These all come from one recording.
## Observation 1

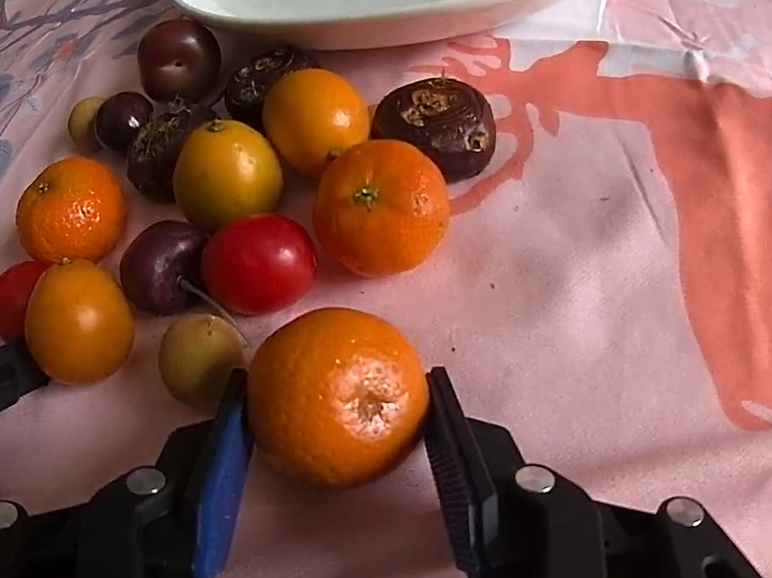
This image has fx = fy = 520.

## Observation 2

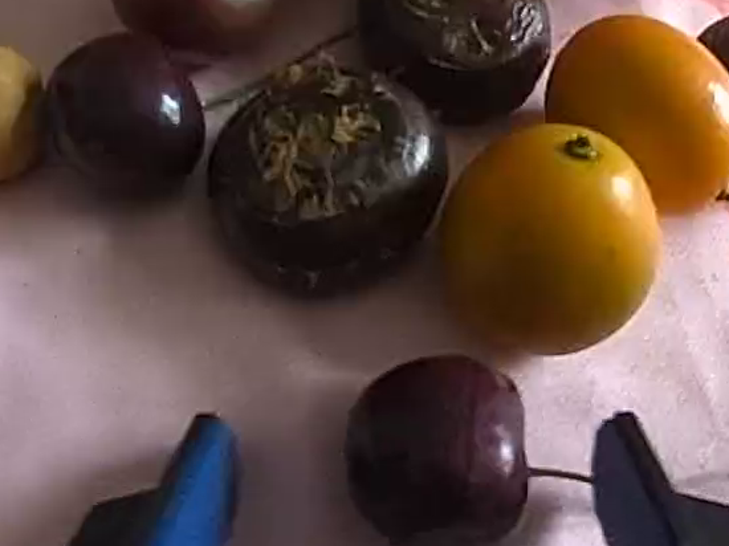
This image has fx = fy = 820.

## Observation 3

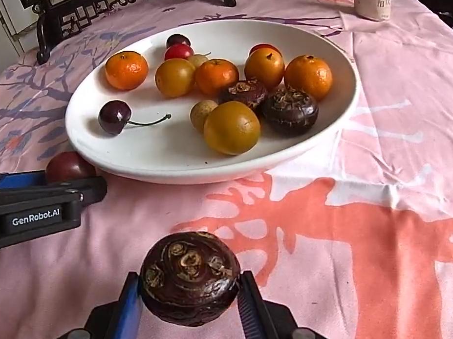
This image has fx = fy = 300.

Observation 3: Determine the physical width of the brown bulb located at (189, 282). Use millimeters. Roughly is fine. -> 38
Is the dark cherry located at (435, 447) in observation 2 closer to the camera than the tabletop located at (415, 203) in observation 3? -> yes
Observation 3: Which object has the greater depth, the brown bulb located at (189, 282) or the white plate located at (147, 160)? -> white plate
